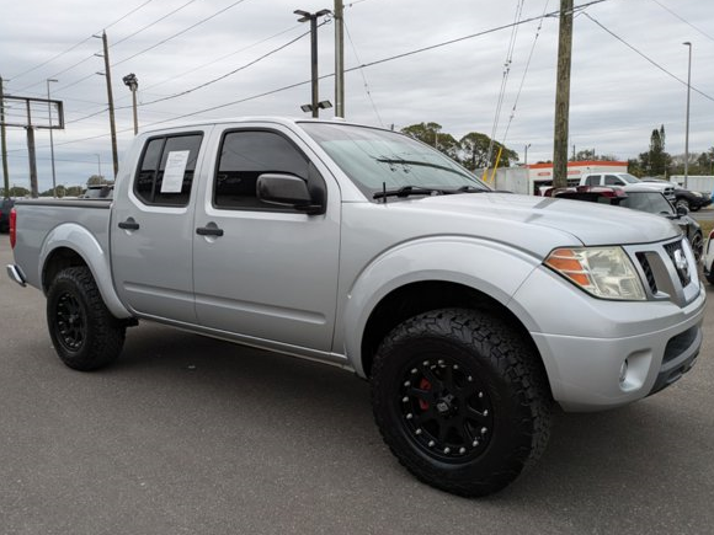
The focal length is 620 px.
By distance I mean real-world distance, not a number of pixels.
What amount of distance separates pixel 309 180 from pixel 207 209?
843mm

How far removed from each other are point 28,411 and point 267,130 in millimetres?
2435

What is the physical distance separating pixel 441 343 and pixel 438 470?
617 millimetres

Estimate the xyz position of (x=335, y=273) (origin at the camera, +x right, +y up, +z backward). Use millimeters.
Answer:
(-116, -33, -3327)

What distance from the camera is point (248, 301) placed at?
12.3 ft

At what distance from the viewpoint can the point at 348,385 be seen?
15.2ft

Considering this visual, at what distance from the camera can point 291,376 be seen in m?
4.82

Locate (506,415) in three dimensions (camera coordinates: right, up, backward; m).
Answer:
(0.65, -0.65, -2.71)

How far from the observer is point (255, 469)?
3.24 meters

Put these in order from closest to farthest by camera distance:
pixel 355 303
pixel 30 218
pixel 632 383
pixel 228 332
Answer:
pixel 632 383 < pixel 355 303 < pixel 228 332 < pixel 30 218

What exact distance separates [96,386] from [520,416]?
328 cm

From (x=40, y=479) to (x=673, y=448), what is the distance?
3.38 metres

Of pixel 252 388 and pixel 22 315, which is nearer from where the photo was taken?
pixel 252 388

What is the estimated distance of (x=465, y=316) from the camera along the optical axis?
2898 millimetres

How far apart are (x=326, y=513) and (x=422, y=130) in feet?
211

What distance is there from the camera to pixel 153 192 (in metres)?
4.40

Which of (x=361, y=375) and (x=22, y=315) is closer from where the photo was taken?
(x=361, y=375)

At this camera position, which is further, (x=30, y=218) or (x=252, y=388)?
(x=30, y=218)

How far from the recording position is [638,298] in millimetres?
2706

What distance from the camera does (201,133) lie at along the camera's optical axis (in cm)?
422

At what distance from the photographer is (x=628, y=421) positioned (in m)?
3.82

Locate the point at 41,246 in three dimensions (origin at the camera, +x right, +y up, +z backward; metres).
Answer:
(-2.68, 0.18, -5.26)

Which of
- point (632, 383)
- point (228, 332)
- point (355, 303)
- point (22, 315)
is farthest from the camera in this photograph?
point (22, 315)
